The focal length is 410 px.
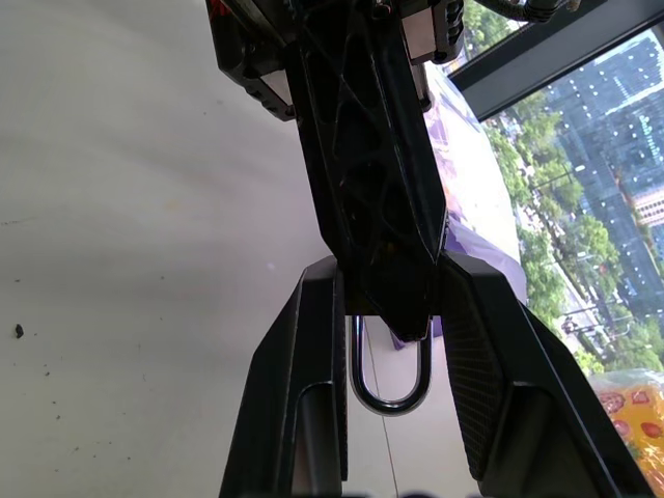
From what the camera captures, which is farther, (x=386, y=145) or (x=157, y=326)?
(x=157, y=326)

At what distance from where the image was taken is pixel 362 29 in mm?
91

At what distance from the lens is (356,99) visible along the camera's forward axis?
90 mm

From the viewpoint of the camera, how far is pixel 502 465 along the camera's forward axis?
6.5cm

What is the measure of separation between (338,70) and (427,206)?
0.037 metres

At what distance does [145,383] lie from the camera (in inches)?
7.08

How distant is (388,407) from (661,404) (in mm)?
324

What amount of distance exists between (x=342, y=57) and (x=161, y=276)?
0.514 ft

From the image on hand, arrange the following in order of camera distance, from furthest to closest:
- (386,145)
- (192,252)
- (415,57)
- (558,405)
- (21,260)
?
(192,252) → (21,260) → (415,57) → (386,145) → (558,405)

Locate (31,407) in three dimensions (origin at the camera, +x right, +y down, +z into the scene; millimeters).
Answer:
(-107, 58, 147)

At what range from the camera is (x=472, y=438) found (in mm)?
71

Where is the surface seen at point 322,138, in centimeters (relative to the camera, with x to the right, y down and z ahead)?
(-0.1, -2.5, 9.2)

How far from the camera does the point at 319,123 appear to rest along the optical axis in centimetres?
9.2

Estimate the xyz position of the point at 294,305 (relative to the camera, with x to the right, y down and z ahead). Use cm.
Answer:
(-0.6, 1.0, 7.3)

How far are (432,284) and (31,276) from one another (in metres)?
0.162

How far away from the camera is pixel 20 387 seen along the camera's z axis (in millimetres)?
147

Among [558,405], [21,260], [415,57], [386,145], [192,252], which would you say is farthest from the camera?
[192,252]

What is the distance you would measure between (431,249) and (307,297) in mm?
30

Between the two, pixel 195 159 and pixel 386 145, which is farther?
pixel 195 159

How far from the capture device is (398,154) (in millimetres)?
88

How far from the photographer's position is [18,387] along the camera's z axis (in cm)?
14.7

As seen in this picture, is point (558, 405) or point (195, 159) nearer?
point (558, 405)

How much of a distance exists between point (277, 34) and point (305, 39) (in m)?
0.018
